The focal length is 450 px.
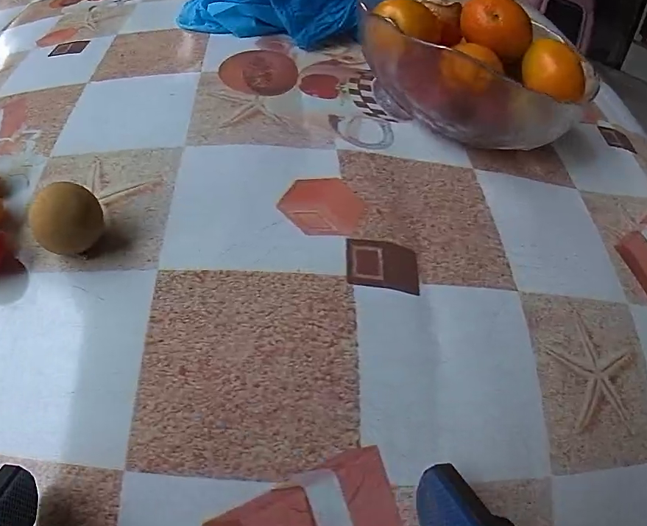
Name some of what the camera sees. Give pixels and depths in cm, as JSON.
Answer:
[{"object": "checkered counter", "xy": [252, 345], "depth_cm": 13.0}]

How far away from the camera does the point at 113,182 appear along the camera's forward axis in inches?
6.54

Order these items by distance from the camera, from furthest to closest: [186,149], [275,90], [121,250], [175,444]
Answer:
1. [275,90]
2. [186,149]
3. [121,250]
4. [175,444]

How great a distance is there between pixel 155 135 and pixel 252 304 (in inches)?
3.89

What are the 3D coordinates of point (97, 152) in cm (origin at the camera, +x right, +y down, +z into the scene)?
(-9.6, -5.2, 17.7)

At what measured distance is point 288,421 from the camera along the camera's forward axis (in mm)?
118

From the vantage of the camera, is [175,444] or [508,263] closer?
[175,444]

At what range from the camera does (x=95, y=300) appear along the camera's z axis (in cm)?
13.3

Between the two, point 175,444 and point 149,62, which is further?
point 149,62

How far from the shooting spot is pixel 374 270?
15.3 cm

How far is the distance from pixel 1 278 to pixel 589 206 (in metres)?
0.259

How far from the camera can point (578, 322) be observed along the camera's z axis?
0.507 feet

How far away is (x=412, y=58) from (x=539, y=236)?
88mm

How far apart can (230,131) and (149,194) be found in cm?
4.9

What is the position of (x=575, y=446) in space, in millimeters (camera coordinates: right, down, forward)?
(87, 54, 125)

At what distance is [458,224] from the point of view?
17.4cm

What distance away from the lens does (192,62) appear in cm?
22.9

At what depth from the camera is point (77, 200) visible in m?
0.130
